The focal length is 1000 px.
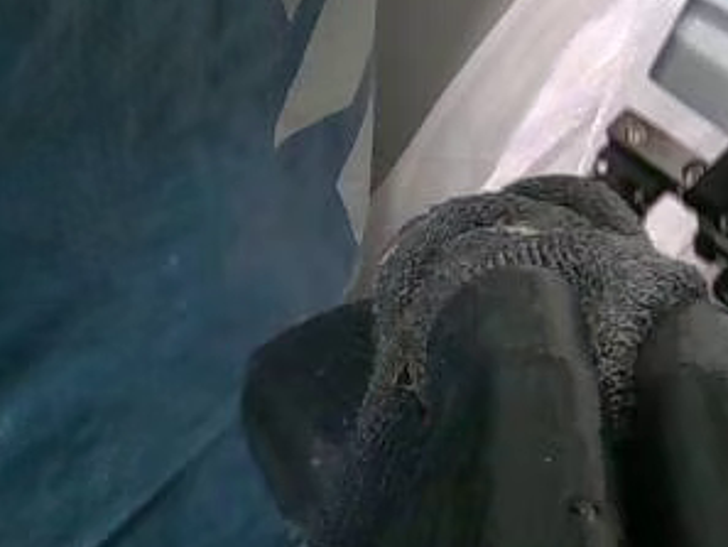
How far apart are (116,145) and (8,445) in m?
0.085

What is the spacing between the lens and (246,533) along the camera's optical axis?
1.341 ft

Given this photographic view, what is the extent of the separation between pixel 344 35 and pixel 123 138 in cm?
11.1

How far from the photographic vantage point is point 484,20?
1.558ft

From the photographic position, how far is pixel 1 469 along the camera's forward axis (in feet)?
0.928

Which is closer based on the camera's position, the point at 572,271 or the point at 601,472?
the point at 601,472

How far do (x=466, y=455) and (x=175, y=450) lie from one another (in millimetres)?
294

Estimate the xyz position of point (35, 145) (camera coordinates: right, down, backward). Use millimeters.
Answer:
(-76, -30, -245)

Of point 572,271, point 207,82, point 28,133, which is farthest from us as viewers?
point 207,82

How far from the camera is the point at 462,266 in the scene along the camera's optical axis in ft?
0.311

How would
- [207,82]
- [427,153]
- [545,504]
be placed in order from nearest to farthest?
[545,504]
[207,82]
[427,153]

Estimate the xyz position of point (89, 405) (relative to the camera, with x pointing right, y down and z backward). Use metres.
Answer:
(-0.078, 0.038, -0.304)

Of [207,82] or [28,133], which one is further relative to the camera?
[207,82]

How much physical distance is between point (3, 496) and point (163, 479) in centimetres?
6.8

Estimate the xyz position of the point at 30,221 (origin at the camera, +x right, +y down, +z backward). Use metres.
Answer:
(-0.081, -0.013, -0.256)

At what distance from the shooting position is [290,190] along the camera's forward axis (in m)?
0.363

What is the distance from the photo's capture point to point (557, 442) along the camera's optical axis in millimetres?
63

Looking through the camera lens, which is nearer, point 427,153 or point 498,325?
point 498,325

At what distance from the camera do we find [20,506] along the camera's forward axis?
0.295 meters

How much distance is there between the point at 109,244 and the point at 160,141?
32mm

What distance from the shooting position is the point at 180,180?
300 mm

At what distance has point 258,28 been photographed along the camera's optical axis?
0.305 m
